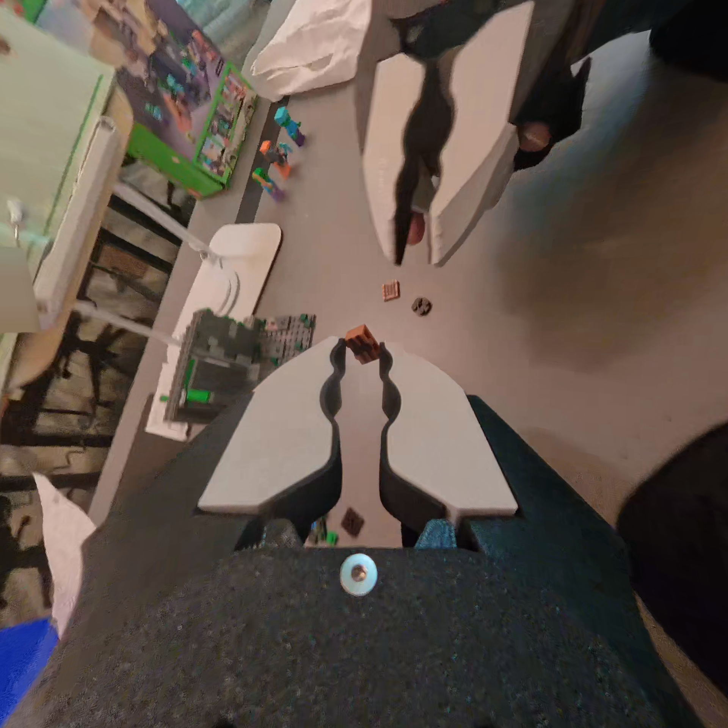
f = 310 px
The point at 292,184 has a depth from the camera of 16.2 inches.
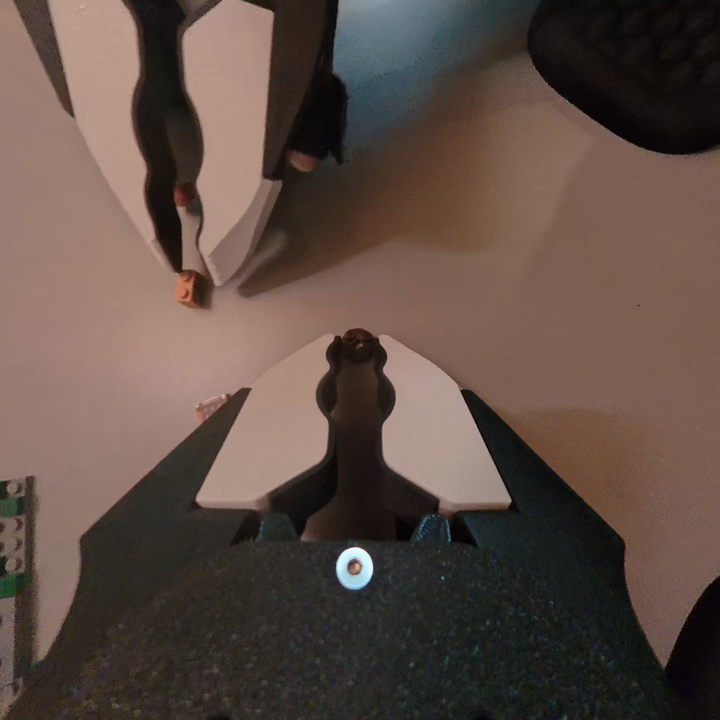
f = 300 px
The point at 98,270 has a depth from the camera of 6.2 inches.
